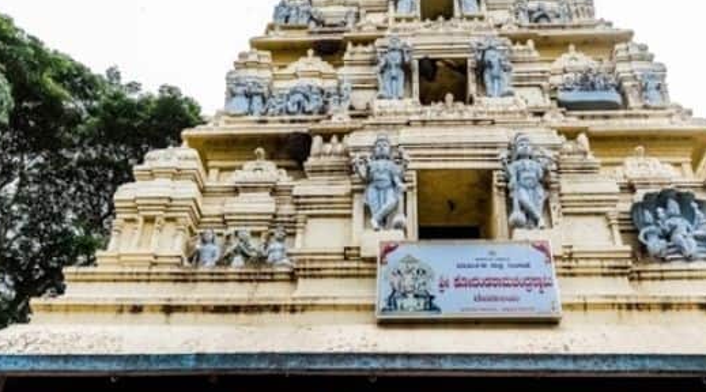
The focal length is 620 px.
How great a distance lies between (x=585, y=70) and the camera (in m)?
11.6

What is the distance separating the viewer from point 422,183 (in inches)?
388

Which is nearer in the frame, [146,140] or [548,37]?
[548,37]

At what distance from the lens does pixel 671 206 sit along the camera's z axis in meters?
8.79

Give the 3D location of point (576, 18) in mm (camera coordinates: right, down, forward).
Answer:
(4848, -3856, 13114)

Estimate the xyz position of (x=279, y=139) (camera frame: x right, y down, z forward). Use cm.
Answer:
(-127, -99, 1087)

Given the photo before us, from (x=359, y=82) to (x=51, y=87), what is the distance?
30.1 ft

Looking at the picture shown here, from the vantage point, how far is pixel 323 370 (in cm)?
623

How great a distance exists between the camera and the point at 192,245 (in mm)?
9434

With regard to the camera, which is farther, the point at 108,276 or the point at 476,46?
the point at 476,46

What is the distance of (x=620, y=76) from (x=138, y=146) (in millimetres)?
13246

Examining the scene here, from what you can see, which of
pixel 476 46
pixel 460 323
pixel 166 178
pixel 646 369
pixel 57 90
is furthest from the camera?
pixel 57 90

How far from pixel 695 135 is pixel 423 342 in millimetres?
6129

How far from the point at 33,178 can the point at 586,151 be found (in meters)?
15.0

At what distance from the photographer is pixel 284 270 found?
8596 millimetres

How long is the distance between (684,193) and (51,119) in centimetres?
1549

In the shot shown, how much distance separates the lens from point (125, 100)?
1795 centimetres

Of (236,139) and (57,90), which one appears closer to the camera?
(236,139)

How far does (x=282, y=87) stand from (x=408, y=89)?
8.07 ft

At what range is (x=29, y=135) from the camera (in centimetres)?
1712

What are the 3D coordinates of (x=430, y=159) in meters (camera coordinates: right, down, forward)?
(1.21, -0.56, 9.56)

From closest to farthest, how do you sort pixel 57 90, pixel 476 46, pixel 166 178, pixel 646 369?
pixel 646 369
pixel 166 178
pixel 476 46
pixel 57 90

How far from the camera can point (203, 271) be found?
28.3 feet
